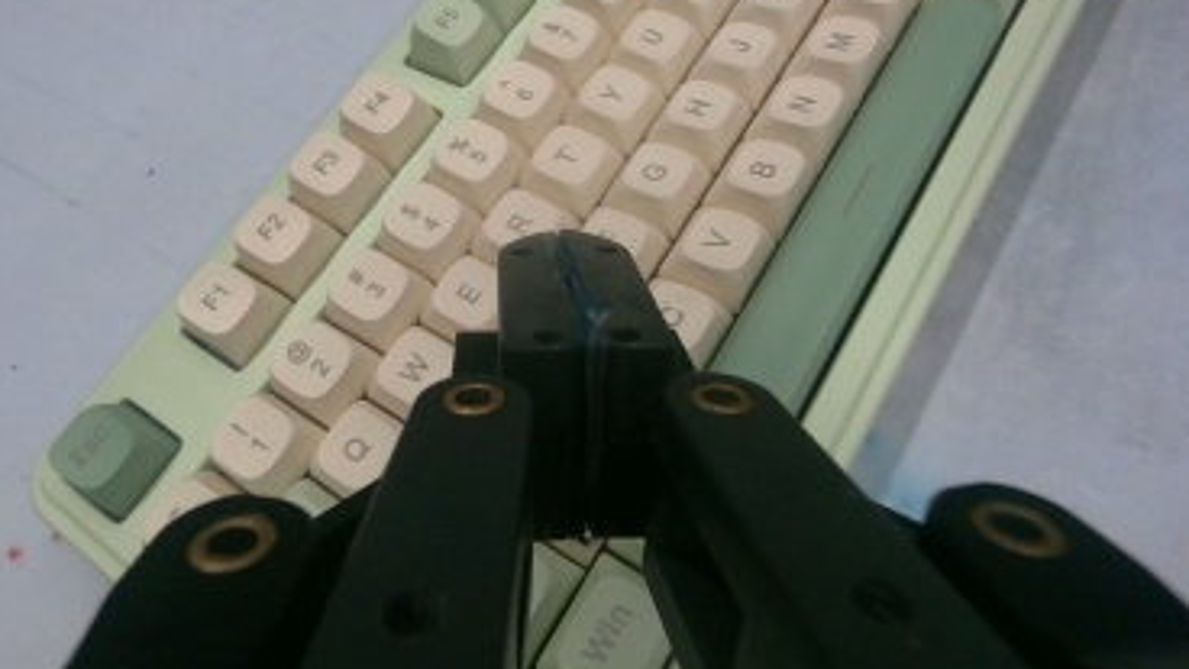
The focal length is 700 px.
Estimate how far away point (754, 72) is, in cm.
15.3
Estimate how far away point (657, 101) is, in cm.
15.7
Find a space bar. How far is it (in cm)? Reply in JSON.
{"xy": [812, 286], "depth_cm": 13.1}
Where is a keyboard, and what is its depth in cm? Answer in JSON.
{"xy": [735, 108], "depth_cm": 15.0}
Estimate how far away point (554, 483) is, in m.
0.088
